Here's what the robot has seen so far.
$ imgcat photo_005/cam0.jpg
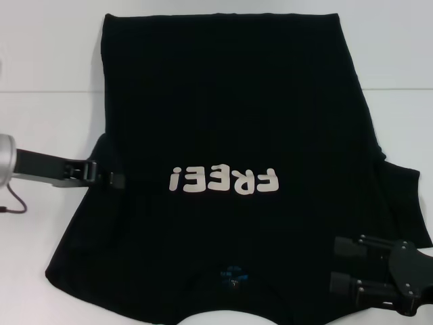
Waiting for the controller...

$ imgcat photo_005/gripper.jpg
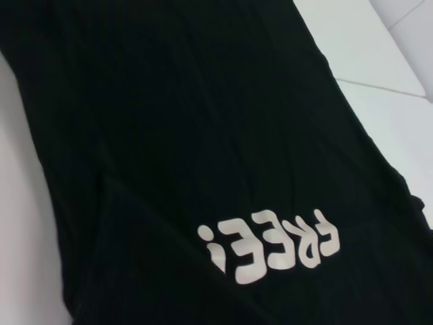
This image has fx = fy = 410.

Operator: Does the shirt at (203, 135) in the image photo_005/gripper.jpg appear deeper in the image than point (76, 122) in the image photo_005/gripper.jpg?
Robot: Yes
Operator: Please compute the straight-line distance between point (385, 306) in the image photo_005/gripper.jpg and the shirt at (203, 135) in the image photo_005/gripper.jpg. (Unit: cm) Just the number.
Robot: 24.5
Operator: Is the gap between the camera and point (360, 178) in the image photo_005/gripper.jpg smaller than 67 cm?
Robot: Yes
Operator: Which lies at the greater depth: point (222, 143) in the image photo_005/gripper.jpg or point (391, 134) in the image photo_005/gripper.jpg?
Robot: point (391, 134) in the image photo_005/gripper.jpg
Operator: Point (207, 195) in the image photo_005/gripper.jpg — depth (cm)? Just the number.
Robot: 34.0
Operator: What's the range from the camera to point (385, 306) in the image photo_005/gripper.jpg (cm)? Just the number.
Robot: 40.8
